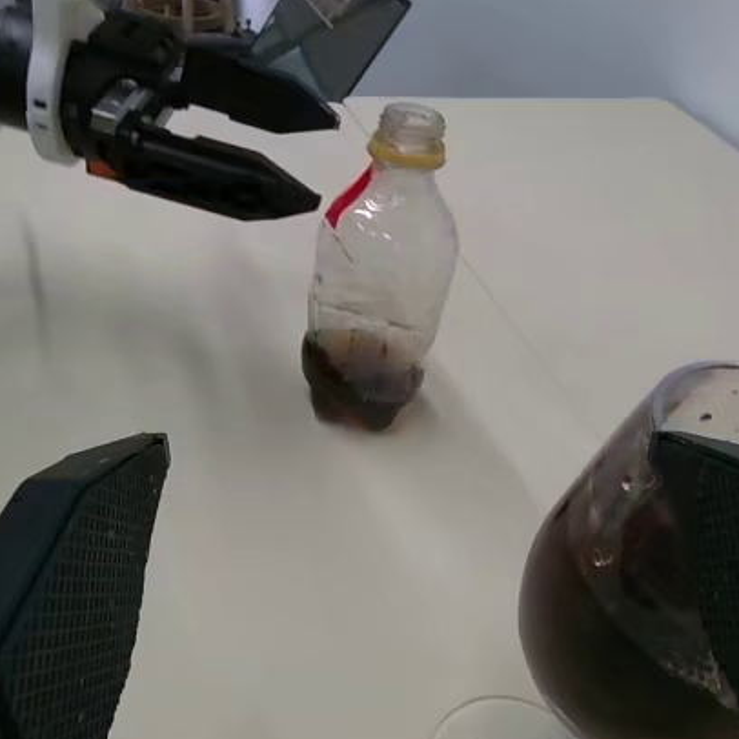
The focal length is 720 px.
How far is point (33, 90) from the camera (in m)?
0.266
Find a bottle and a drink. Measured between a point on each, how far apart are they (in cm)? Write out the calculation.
Bottle: at (386, 250), depth ~ 30.1 cm
Drink: at (361, 379), depth ~ 34.3 cm
Offset in the image plane ~ 5.4 cm
Depth offset = 34.3 - 30.1 = 4.2 cm
Straight-line distance = sqrt(offset in the image plane**2 + depth offset**2) = sqrt(5.4**2 + 4.2**2) = 6.8 cm
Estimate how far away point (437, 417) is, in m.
0.375
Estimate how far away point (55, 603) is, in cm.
6.6
